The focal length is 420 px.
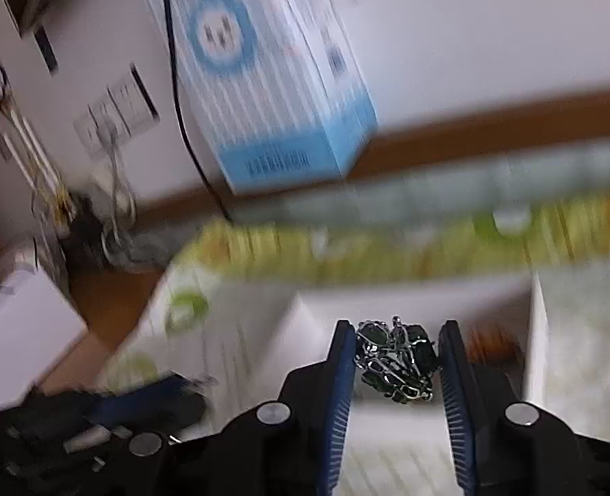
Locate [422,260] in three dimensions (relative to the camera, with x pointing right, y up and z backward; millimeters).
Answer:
(105, -12, -367)

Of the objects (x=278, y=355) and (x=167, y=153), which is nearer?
(x=278, y=355)

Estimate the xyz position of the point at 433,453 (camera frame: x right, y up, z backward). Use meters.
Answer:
(0.070, -0.122, -0.217)

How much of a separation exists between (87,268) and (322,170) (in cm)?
86.3

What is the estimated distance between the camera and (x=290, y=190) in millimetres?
464

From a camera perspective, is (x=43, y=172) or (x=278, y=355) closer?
(x=278, y=355)

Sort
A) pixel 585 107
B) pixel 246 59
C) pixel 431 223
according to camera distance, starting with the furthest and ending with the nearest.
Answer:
1. pixel 431 223
2. pixel 246 59
3. pixel 585 107

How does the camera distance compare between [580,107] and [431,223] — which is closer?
[580,107]

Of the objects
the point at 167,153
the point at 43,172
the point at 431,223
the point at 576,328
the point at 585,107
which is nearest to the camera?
the point at 576,328

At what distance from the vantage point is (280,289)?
17.55 inches

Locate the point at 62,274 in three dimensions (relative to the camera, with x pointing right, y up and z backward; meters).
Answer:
(-0.637, -0.072, -0.964)

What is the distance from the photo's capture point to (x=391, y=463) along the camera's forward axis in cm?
22.6

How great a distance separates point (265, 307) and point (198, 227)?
24.4 centimetres

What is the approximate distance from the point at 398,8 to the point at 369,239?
0.753 feet

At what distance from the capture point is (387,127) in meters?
0.392

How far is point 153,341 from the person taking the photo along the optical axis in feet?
1.545

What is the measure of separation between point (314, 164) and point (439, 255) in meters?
0.138

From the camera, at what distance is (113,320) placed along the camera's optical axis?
0.671 metres

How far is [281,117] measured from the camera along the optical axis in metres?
0.353

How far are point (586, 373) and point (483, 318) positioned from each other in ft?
0.266

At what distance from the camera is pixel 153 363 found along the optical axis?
0.442 meters

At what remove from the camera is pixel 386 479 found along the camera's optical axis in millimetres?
219

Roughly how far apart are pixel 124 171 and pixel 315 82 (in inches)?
19.33
